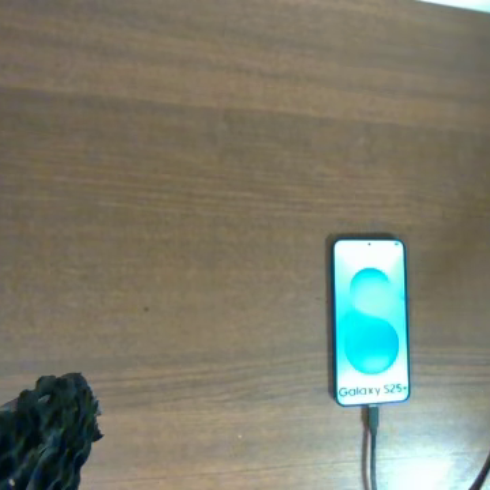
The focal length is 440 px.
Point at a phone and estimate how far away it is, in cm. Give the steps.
Pixel: (370, 298)
Edge pixels: (368, 239), (372, 404)
Span in pixels = √((372 − 368)² + (404 − 239)²) = 165 px
Physical span ≈ 15.7 cm
Depth = focal length × physical span ÷ span in pixels = 440 × 15.7 ÷ 165 = 41.9 cm
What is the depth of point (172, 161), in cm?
40.7
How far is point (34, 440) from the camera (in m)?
0.075
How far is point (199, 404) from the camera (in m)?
0.390
